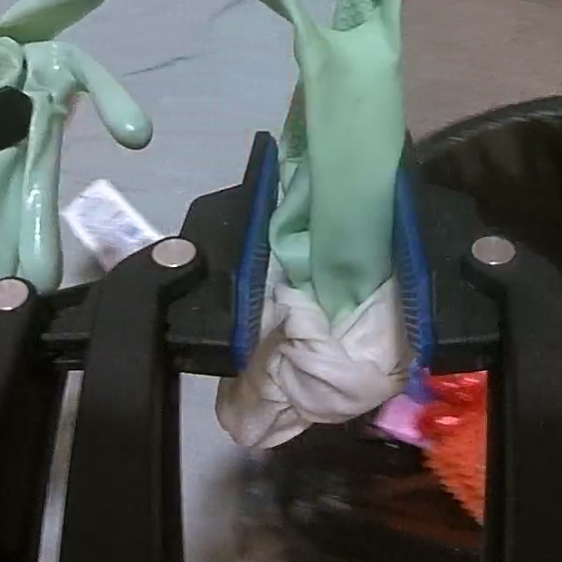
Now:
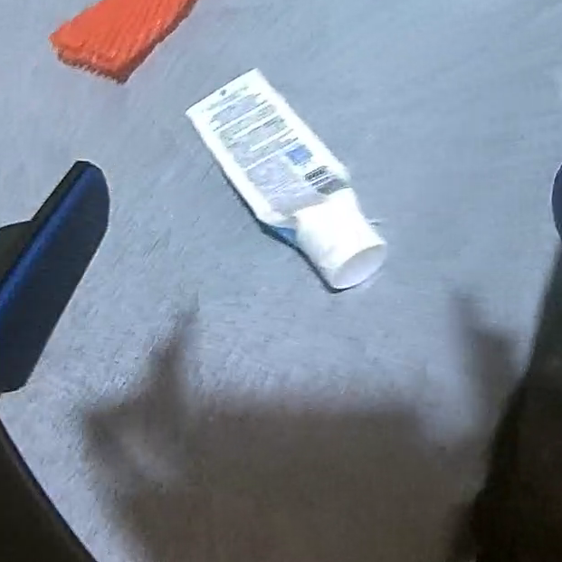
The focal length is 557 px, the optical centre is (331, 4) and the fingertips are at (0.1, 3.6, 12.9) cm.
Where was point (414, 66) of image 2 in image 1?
[208, 162]
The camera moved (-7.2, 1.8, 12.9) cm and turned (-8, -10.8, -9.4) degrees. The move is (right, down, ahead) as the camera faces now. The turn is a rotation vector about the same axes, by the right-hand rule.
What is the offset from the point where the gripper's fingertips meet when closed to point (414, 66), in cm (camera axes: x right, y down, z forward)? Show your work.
Same point in image 1: (208, 162)
Lens distortion: too large to triangulate
Depth ≈ 28.9 cm
Right of the camera = (x - centre x) · depth / focal length = (414 - 331) · 28.9 / 557 = 4.3 cm
Down from the camera = (y - centre y) · depth / focal length = (66 - 4) · 28.9 / 557 = 3.2 cm
Offset = (right, down, depth) - fingertips = (4.3, 3.2, 28.9) - (0.1, 3.6, 12.9) = (4.2, -0.4, 16.0) cm
Between the fingers? no
